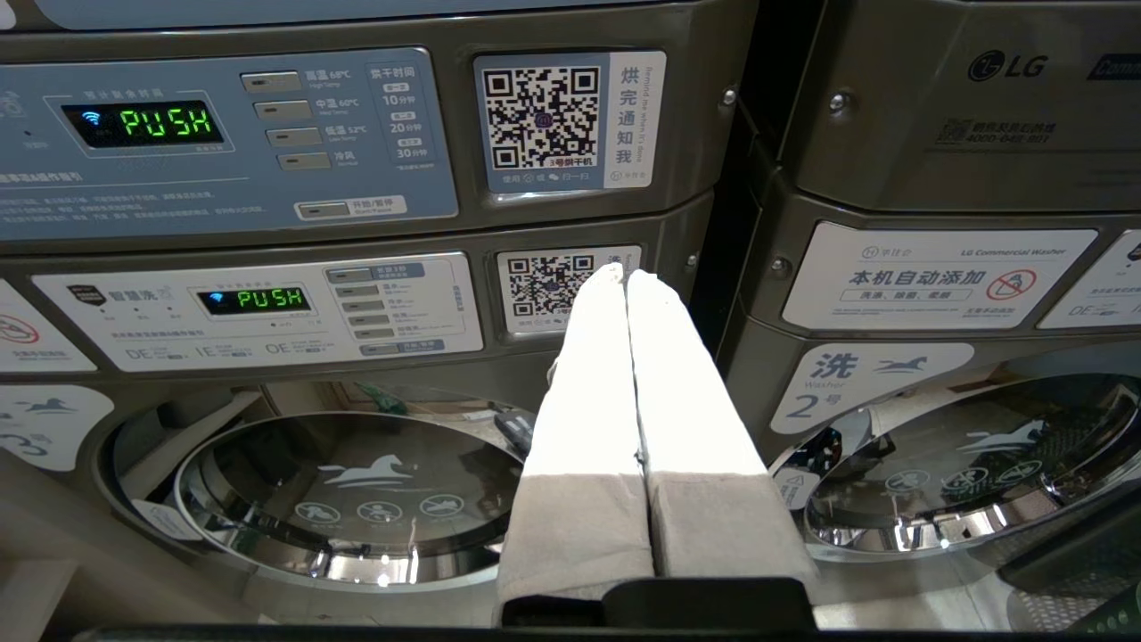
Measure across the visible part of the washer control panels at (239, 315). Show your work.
True size ≈ 28.5 cm
Opposite edges: (77, 324), (474, 303)
Size in pixels = √((474 − 77)² + (324 − 303)²) = 398 px
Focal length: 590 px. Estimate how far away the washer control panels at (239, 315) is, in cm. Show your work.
Distance = focal length × true size / size in pixels = 590 × 28.5 / 398 = 42.2 cm
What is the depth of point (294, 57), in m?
0.283
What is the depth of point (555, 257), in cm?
41.0
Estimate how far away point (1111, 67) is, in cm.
31.1
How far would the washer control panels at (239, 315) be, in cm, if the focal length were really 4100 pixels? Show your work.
Distance = focal length × true size / size in pixels = 4100 × 28.5 / 398 = 293.6 cm
